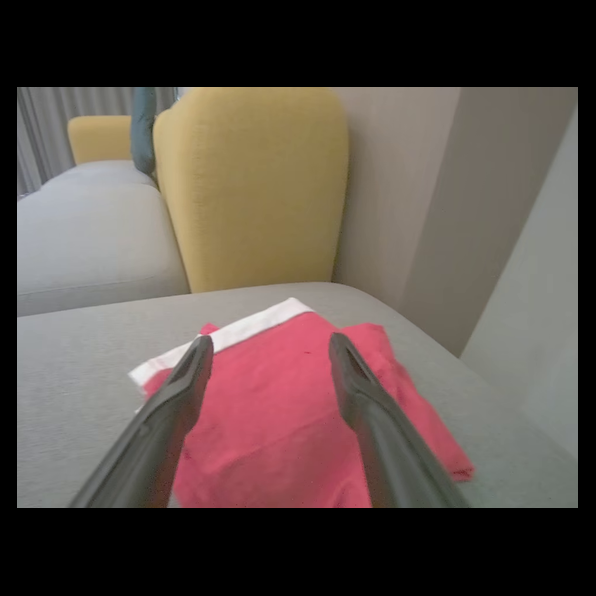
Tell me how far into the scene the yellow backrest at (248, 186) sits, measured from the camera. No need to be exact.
488 millimetres

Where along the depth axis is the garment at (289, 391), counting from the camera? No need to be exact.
169 millimetres

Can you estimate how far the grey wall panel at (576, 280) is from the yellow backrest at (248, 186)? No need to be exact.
569 millimetres

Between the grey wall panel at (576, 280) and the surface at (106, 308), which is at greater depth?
the grey wall panel at (576, 280)

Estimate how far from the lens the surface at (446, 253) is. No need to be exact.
516 millimetres

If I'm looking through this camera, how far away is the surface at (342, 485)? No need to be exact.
154 millimetres

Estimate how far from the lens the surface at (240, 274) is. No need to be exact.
558 millimetres

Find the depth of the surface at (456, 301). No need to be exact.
596 millimetres

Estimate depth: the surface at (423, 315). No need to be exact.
572 millimetres

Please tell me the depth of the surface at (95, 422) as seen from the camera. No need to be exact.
204 millimetres

